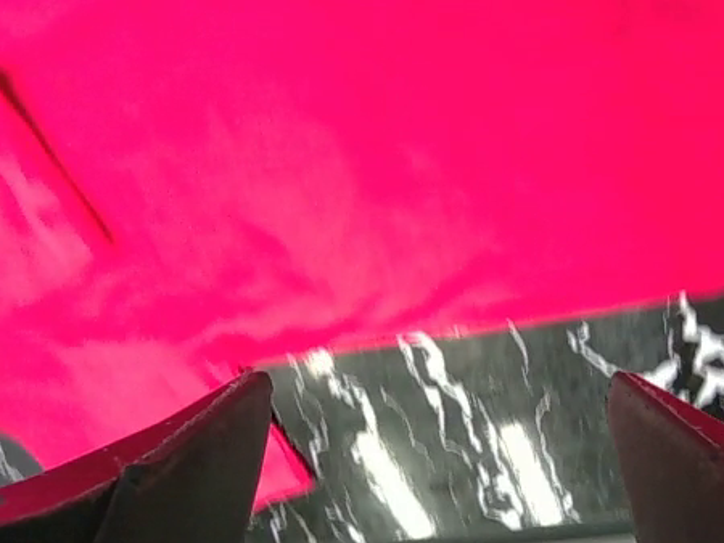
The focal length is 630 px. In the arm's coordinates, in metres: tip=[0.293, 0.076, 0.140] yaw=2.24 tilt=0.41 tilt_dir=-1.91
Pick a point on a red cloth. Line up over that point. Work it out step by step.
Red cloth: at (343, 130)
Spot straight below the gripper: (511, 195)
Offset right in the image ≈ -0.070 m
Offset up in the image ≈ 0.023 m
Image right, in the arm's axes = (cos(yaw), sin(yaw)) = (cos(2.24), sin(2.24)) = (-0.620, 0.784)
Image up, in the arm's axes = (-sin(yaw), cos(yaw)) = (-0.784, -0.620)
Move = offset right × image right + offset up × image up = -0.070 × (-0.620, 0.784) + 0.023 × (-0.784, -0.620) = (0.025, -0.069) m
Target = tip + move = (0.293, 0.076) + (0.025, -0.069) = (0.318, 0.007) m
Distance to move = √(0.025² + (-0.069)²) = 0.073 m
Lined up before the move (within 0.02 m)? 0.073 ≥ 0.02, so no
